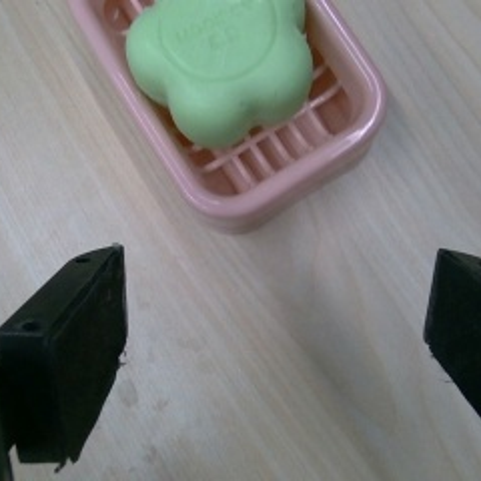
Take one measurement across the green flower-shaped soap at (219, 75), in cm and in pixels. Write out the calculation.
True span ≈ 6.0 cm
Edge pixels: (133, 75), (311, 75)
Span in the image = 311 - 133 = 178 px
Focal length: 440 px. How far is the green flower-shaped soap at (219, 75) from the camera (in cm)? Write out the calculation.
Depth = focal length × true span / span in the image = 440 × 6.0 / 178 = 14.8 cm
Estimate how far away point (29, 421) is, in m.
0.07
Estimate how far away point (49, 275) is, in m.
0.19
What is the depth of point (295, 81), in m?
0.14
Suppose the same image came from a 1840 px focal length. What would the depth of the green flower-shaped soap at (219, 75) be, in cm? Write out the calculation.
Depth = focal length × true span / span in the image = 1840 × 6.0 / 178 = 62.0 cm
